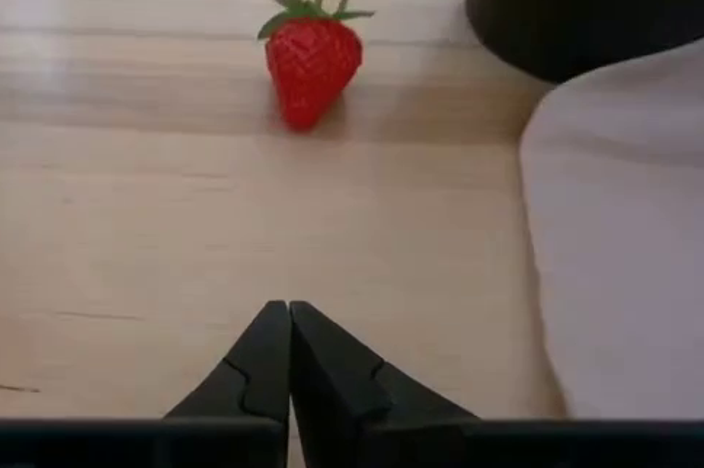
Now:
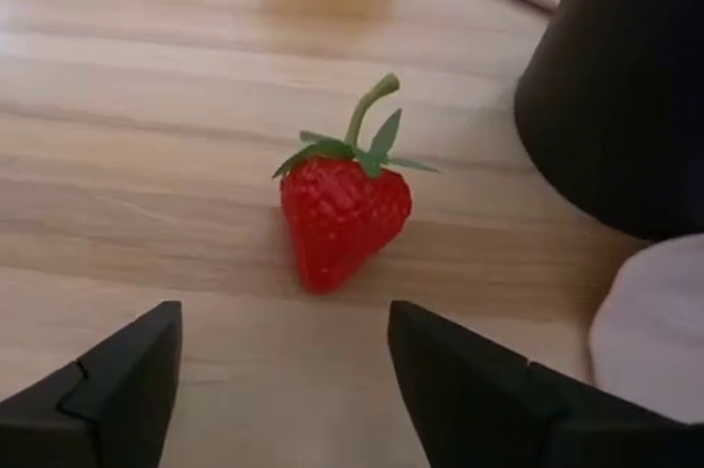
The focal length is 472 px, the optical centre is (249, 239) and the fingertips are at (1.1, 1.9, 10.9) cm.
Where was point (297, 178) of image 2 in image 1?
[274, 37]
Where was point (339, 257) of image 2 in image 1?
[309, 92]
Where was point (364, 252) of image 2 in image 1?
[328, 88]
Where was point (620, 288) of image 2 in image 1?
[542, 113]
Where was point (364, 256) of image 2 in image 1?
[329, 93]
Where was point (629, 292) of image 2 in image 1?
[549, 114]
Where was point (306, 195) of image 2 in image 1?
[280, 45]
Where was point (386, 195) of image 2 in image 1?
[338, 37]
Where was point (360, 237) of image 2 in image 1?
[322, 72]
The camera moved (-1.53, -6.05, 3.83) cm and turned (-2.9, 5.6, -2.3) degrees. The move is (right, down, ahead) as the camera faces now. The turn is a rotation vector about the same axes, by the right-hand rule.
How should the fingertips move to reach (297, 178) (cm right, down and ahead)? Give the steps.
In image 1: (274, 37)
Lens distortion: small
With the camera's turn undone = (274, 37) rotated by (2.9, -5.6, 2.3) degrees = (237, 9)
Parallax in y = 9 - 178 = -169 px
Pixels from centre = 9 - 239 = -230 px
Depth = (focal length * move down - pixels from centre * move ahead) / parallax = (472 * (-6.05) - (-230) * 3.83) / (-169) = (-2855.6 - (-880.9)) / (-169) = -1974.7 / (-169) = 11.7 cm
Right of the camera = (x - centre x) * depth / focal length = (297 - 249) * 11.7 / 472 = 1.2 cm
Down from the camera = (y - centre y) * depth / focal length = (178 - 239) * 11.7 / 472 = -1.5 cm
From the fingertips = (right, down, depth) - fingertips = (1.2, -1.5, 11.7) - (1.1, 1.9, 10.9) = (0.1, -3.4, 0.8) cm
Would closing now pinch that exact spot? no
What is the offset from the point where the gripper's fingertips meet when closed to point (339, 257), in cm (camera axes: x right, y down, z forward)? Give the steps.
In image 1: (309, 92)
Lens distortion: small
With the camera's turn undone = (309, 92) rotated by (2.9, -5.6, 2.3) degrees = (270, 68)
Parallax in y = 68 - 257 = -189 px
Pixels from centre = 68 - 239 = -171 px
Depth = (focal length * move down - pixels from centre * move ahead) / parallax = (472 * (-6.05) - (-171) * 3.83) / (-189) = (-2855.6 - (-654.93)) / (-189) = -2200.67 / (-189) = 11.6 cm
Right of the camera = (x - centre x) * depth / focal length = (339 - 249) * 11.6 / 472 = 2.2 cm
Down from the camera = (y - centre y) * depth / focal length = (257 - 239) * 11.6 / 472 = 0.4 cm
From the fingertips = (right, down, depth) - fingertips = (2.2, 0.4, 11.6) - (1.1, 1.9, 10.9) = (1.1, -1.5, 0.7) cm
Would closing now pinch that exact spot? maybe
